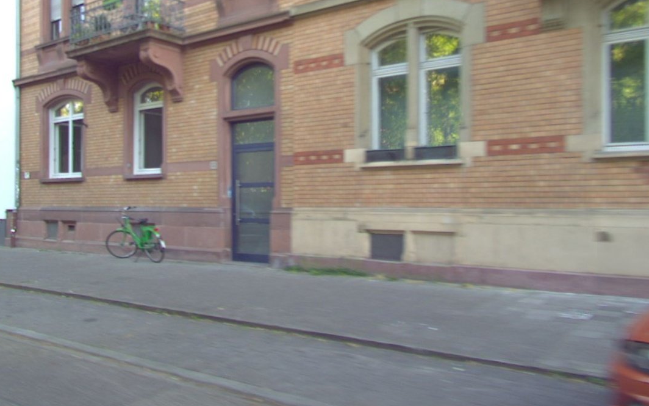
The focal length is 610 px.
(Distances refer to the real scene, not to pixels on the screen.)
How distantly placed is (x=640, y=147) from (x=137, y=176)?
949cm

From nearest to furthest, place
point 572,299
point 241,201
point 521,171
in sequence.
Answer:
point 572,299
point 521,171
point 241,201

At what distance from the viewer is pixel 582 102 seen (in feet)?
29.2

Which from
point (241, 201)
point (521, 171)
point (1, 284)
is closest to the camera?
point (521, 171)

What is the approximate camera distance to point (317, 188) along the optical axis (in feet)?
36.3

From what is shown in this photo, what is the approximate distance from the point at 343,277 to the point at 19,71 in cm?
1168

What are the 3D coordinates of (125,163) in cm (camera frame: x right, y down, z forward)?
(-468, -89, 1379)

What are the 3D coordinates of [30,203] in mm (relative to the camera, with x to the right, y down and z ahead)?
(-8165, 5, 15875)

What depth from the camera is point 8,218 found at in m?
16.3

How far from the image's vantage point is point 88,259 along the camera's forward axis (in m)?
13.3

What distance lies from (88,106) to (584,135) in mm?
10987

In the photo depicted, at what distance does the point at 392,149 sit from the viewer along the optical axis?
10255 millimetres

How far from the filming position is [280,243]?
37.4 ft

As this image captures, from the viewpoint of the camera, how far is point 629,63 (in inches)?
369

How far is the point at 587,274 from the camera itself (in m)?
8.76

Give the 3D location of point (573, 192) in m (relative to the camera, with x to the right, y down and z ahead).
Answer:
(3.32, -0.15, 9.00)

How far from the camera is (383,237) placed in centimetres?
1051

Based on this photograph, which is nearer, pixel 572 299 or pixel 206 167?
pixel 572 299

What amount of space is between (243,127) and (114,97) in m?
3.60

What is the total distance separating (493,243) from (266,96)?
584 cm

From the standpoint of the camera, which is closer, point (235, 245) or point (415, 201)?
point (415, 201)

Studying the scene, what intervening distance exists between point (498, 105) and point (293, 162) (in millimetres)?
3650
